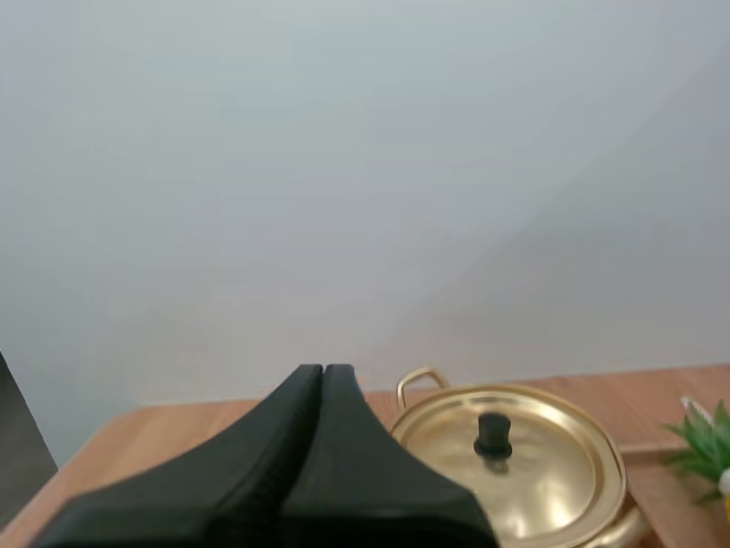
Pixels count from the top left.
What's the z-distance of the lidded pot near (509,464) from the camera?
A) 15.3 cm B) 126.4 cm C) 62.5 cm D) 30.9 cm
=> D)
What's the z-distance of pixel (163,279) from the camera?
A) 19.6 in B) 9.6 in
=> A)
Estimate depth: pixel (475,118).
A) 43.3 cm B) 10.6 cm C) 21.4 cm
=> A)
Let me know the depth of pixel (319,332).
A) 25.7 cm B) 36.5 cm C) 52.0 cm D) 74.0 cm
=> C)
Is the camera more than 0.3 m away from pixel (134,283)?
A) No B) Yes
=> B)
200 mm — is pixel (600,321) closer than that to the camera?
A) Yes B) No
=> B)
